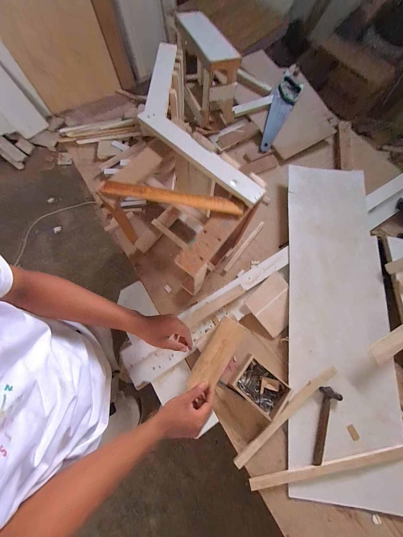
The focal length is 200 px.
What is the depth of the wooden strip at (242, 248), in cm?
73.7
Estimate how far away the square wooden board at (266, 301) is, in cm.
65.4
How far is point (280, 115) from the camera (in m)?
0.87
